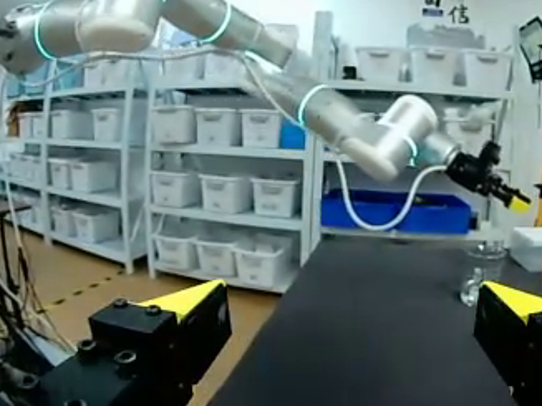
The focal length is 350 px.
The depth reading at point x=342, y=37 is 2.32 m.
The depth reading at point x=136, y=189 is 2.68 m.
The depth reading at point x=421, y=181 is 2.31 m.
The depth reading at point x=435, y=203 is 2.04 m.
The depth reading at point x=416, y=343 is 0.36 m.
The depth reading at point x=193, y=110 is 2.19 m.
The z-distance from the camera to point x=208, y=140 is 2.22 m.
